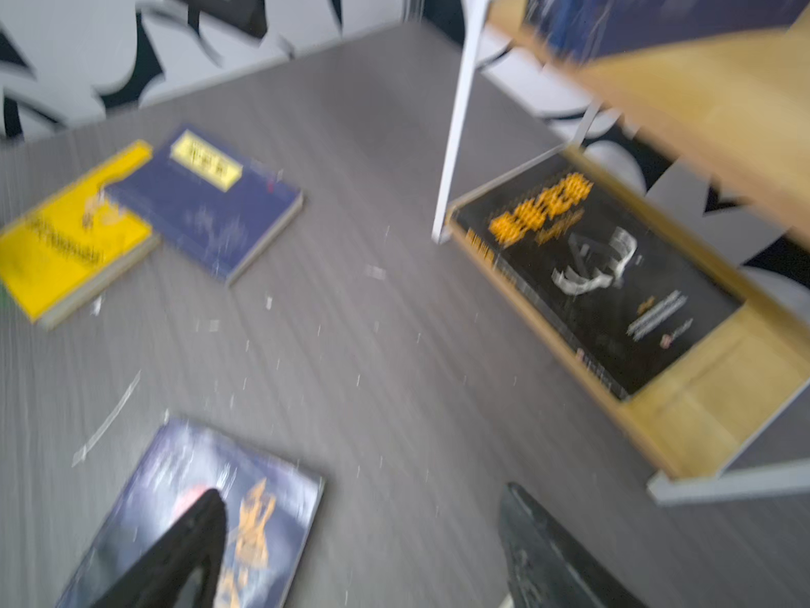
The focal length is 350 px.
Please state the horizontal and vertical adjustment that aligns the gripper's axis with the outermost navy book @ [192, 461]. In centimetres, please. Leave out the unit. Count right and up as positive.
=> [-13.3, -14.0]
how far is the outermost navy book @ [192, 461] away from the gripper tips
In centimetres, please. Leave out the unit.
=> 23.4
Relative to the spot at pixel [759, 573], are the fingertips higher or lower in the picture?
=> higher
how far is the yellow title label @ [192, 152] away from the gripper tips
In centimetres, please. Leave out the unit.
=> 45.0
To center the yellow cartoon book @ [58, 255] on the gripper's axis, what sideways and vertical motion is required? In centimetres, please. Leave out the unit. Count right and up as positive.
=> [-32.8, -3.8]
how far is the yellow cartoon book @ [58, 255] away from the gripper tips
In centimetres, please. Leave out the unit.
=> 44.6
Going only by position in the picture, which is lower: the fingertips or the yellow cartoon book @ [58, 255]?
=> the fingertips
